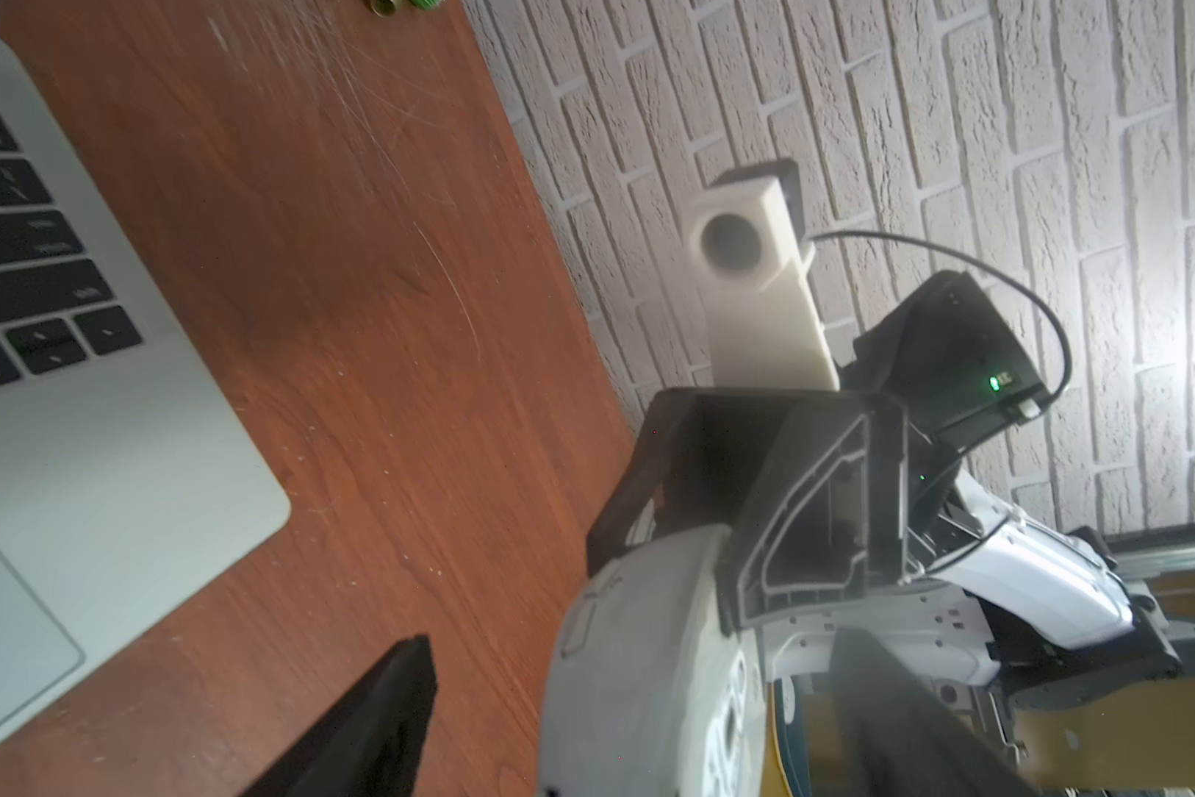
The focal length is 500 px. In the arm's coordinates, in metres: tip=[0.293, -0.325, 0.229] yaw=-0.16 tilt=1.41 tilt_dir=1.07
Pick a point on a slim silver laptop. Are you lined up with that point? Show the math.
Slim silver laptop: pixel (111, 490)
Spot straight below the gripper: (70, 735)
Error right in the image ≈ -0.033 m, after correcting for the viewing angle (in raw pixels, the point is right of the landing spot)
Error up in the image ≈ 0.069 m
Image right, in the arm's axes = (cos(yaw), sin(yaw)) = (cos(-0.16), sin(-0.16)) = (0.987, -0.159)
Image up, in the arm's axes = (-sin(yaw), cos(yaw)) = (0.159, 0.987)
Move = error right × image right + error up × image up = -0.033 × (0.987, -0.159) + 0.069 × (0.159, 0.987) = (-0.022, 0.073) m
New position = tip + move = (0.293, -0.325) + (-0.022, 0.073) = (0.271, -0.252) m
Distance to move = √((-0.022)² + 0.073²) = 0.076 m
Lined up (within 0.02 m)? 0.076 ≥ 0.02, so no
